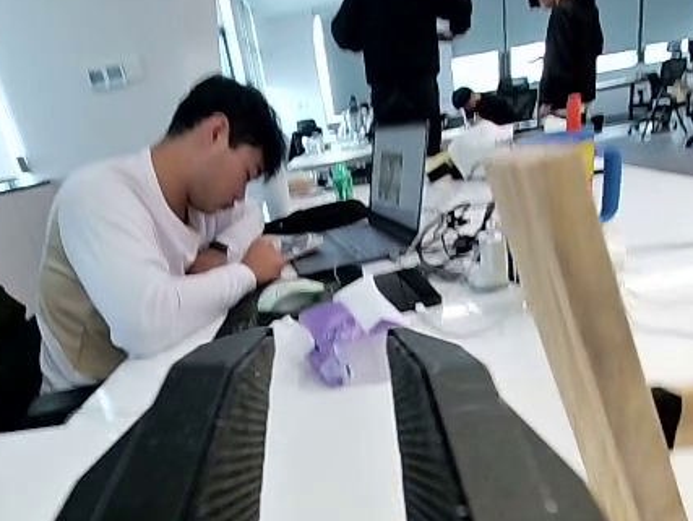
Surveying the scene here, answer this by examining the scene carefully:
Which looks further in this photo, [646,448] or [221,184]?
[221,184]

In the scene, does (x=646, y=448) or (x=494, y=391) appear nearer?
(x=494, y=391)

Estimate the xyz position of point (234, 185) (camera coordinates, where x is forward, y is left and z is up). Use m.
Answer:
(1.052, 0.239, 0.157)

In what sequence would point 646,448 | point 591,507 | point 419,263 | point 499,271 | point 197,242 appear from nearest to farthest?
point 591,507 < point 646,448 < point 499,271 < point 419,263 < point 197,242

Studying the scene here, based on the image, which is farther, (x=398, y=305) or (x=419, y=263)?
(x=419, y=263)

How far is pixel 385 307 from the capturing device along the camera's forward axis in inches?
21.88

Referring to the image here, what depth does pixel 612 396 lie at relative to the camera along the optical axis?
0.575 ft

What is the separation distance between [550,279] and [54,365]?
40.38 inches

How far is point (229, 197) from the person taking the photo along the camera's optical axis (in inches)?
41.81

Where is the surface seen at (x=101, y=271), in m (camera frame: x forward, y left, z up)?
(0.755, 0.384, -0.018)

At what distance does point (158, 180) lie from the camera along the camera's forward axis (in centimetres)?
101.1

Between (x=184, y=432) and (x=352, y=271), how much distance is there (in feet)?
2.84

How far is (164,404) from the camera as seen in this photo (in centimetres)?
6.6

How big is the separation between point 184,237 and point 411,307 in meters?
0.54

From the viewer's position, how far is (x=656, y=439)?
7.00 inches

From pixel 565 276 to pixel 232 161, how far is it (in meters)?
0.93

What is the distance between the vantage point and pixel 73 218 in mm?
815

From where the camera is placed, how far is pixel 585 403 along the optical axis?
0.616 ft

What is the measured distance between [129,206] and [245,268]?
0.741 ft

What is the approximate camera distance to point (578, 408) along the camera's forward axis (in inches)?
7.62

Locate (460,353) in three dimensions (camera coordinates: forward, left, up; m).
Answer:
(0.079, -0.018, -0.015)

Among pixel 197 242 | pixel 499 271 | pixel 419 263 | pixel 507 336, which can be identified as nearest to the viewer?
pixel 507 336

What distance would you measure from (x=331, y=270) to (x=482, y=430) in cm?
89.2
